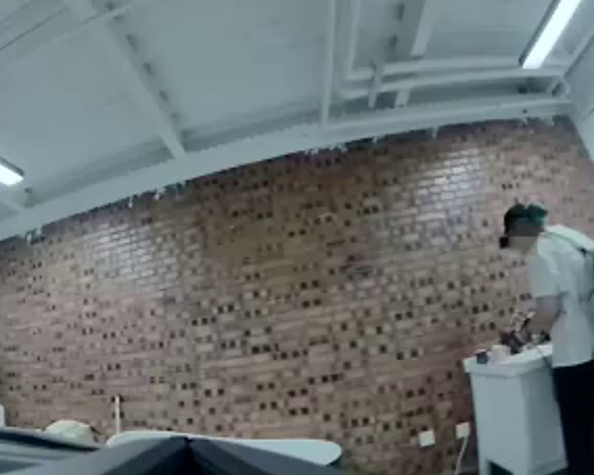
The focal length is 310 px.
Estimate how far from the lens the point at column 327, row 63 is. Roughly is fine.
1.8 m
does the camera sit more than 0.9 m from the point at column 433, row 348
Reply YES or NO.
YES
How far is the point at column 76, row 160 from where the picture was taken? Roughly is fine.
2.3 m
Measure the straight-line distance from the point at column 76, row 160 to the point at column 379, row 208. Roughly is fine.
2.5 m
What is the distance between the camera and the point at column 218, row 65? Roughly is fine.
2.0 m
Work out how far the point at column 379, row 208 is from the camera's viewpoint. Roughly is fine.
2.2 m
